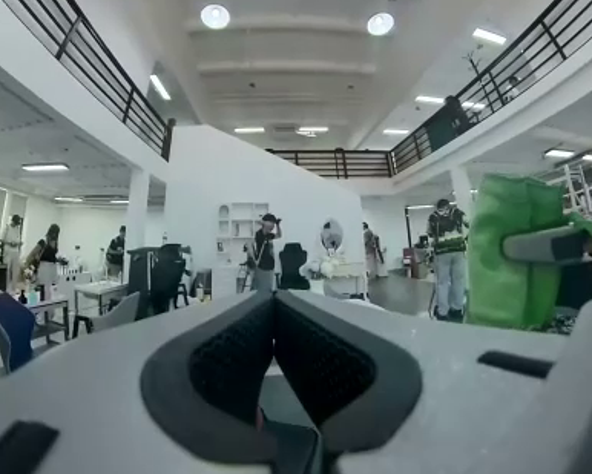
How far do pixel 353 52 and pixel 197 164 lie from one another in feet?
15.981

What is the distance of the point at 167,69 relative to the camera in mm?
3414

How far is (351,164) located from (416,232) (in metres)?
3.048

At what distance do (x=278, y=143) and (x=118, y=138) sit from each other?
6.472 meters

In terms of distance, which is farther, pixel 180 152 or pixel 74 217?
pixel 74 217

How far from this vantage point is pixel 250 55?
4534 mm

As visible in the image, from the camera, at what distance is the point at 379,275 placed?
6112 mm

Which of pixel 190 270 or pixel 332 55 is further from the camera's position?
pixel 332 55

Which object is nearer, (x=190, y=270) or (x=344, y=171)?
(x=190, y=270)

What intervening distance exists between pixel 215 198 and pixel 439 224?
3.475 meters

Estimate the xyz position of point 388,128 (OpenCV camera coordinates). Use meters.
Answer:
(3.586, -3.899, 7.792)

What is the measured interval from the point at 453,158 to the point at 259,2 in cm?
493.4

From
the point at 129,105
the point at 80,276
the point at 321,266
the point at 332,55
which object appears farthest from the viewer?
the point at 332,55

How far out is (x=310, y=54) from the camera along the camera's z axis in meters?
4.679

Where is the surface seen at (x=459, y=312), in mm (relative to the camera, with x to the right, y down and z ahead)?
(2030, 1017, 2692)

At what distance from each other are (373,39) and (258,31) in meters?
2.848

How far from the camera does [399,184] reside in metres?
5.654

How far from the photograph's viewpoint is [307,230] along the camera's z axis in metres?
4.179

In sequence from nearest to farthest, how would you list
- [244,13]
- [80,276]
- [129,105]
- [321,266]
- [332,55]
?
1. [321,266]
2. [129,105]
3. [244,13]
4. [80,276]
5. [332,55]

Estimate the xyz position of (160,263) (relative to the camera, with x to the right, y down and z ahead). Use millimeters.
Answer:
(-1096, 256, 1738)

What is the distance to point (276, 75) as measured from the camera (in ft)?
17.573

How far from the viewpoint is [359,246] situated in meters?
4.361

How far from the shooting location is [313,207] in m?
4.235
